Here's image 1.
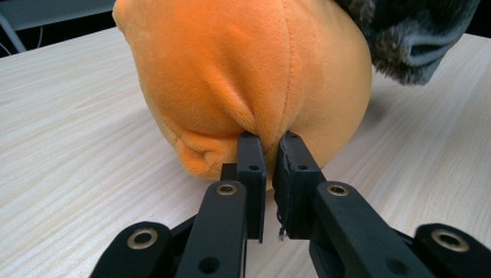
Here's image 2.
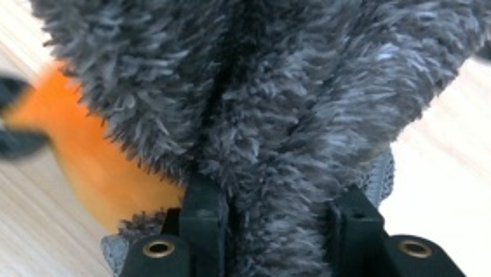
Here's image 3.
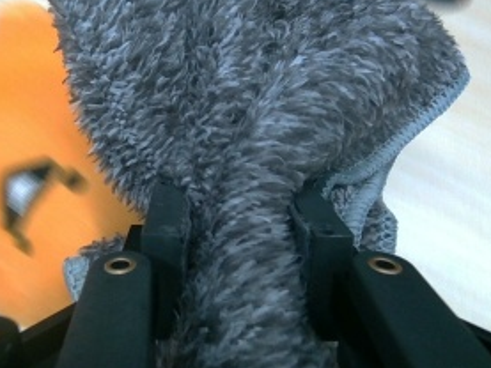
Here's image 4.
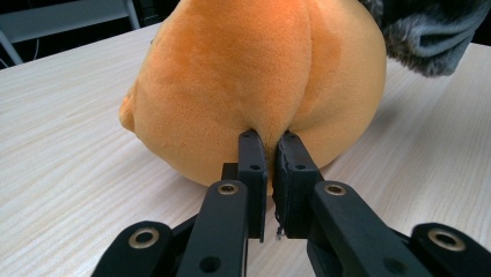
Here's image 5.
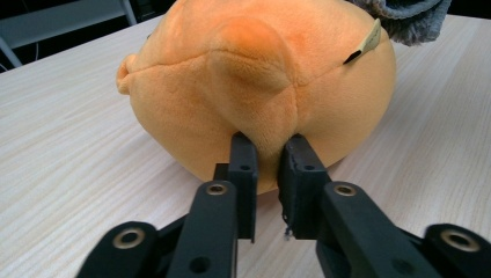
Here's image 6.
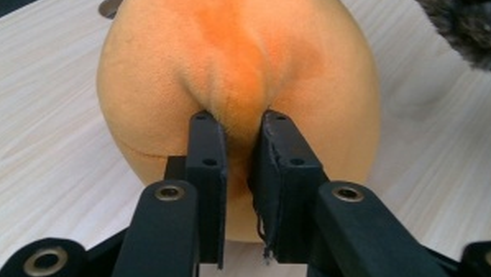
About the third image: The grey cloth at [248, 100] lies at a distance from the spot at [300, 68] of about 1.4cm.
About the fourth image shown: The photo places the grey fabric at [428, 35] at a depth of 12.9cm.
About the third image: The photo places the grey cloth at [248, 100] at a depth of 9.1cm.
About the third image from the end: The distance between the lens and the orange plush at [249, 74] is 11.2cm.
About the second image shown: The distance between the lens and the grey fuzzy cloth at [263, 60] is 7.5cm.
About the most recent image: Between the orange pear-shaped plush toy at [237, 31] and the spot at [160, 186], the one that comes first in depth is the spot at [160, 186].
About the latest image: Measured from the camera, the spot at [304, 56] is 10.5cm away.
